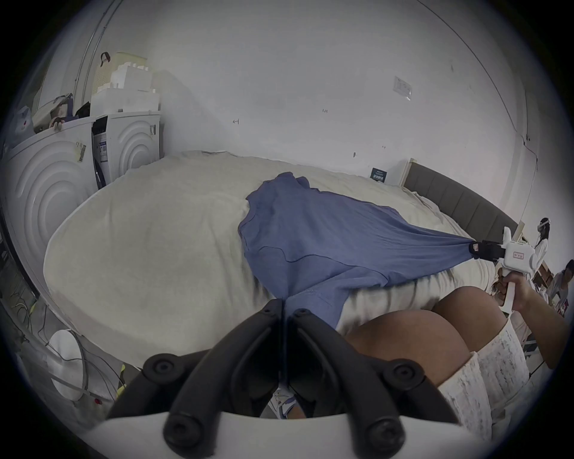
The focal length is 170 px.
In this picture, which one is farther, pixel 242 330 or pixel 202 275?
pixel 202 275

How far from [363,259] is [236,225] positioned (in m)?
0.296

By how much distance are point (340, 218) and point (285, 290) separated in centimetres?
29.9

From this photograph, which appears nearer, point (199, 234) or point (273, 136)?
point (199, 234)

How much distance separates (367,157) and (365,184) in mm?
459

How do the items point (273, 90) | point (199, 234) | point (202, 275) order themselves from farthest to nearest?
point (273, 90) > point (199, 234) > point (202, 275)

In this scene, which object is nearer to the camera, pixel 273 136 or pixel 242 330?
pixel 242 330

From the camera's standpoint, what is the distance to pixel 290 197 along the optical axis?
1.723 ft

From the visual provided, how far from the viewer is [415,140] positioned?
3.886ft

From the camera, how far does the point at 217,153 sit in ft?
3.353

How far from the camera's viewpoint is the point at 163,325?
16.9 cm

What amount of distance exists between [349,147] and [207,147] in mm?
1133

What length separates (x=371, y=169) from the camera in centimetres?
134.5

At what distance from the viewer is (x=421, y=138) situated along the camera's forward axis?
117.3cm

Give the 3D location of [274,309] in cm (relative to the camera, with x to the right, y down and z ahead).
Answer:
(-0.8, 4.8, 9.5)

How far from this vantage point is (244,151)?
1.179m

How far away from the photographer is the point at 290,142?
117.7 cm

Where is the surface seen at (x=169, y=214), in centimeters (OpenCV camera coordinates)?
(-30.4, -4.1, 36.8)

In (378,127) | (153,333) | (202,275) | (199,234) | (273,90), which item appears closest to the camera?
(153,333)

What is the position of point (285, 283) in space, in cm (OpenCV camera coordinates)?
(-0.3, 8.5, 26.1)

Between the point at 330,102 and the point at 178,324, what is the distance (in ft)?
4.814

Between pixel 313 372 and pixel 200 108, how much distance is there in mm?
1476

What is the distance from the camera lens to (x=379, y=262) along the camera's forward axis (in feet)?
1.122
